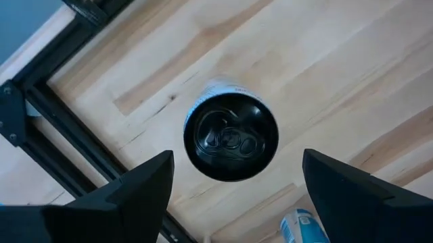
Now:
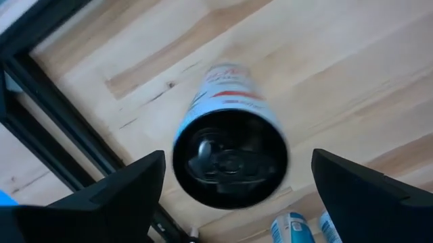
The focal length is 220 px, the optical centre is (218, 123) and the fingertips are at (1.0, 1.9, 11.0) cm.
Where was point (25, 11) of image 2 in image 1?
[44, 47]
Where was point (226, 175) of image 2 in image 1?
[228, 150]
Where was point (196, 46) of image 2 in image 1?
[191, 61]
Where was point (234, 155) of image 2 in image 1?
[234, 132]
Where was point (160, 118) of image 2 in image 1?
[164, 129]
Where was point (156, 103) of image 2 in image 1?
[160, 115]
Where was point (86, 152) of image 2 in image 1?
[98, 167]
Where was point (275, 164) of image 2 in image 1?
[267, 142]
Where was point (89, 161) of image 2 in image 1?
[101, 175]
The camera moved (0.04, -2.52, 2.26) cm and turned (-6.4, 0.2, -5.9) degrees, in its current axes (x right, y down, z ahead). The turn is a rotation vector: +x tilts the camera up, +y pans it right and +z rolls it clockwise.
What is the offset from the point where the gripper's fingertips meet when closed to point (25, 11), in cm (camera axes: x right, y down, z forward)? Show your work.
Same point in image 1: (44, 47)
Lens distortion: small
Corrected for the turn = (44, 47) rotated by (6.4, -0.2, 5.9) degrees = (44, -1)
Parallax in x = 44 - 25 = 19 px
Pixels from centre = 44 - 218 = -174 px
Depth = (focal length × move right - pixels from centre × move ahead) / parallax = (220 × 0.04 - (-174) × 2.26) / 19 = (8.8 - (-393.24)) / 19 = 402.04 / 19 = 21.2 cm
Right of the camera ≈ -18.8 cm
Down from the camera ≈ -10.9 cm
From the fingertips = (right, down, depth) - fingertips = (-18.8, -10.9, 21.2) - (1.0, 1.9, 11.0) = (-19.8, -12.8, 10.2) cm
If I closed now, would that point be between the fingertips? no
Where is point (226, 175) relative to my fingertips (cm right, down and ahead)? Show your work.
Same point in image 1: (228, 150)
Lens distortion: small
Corrected for the turn = (228, 150) rotated by (6.4, -0.2, 5.9) degrees = (226, 126)
Parallax in y = 126 - 175 = -49 px
Pixels from centre = 126 - 123 = 3 px
Depth = (focal length × move down - pixels from centre × move ahead) / parallax = (220 × (-2.52) - 3 × 2.26) / (-49) = (-554.4 - 6.78) / (-49) = -561.18 / (-49) = 11.5 cm
Right of the camera = (x - centre x) × depth / focal length = (226 - 218) × 11.5 / 220 = 0.4 cm
Down from the camera = (y - centre y) × depth / focal length = (175 - 123) × 11.5 / 220 = 2.7 cm
From the fingertips = (right, down, depth) - fingertips = (0.4, 2.7, 11.5) - (1.0, 1.9, 11.0) = (-0.6, 0.8, 0.5) cm
If I closed now, would that point be between the fingertips? yes
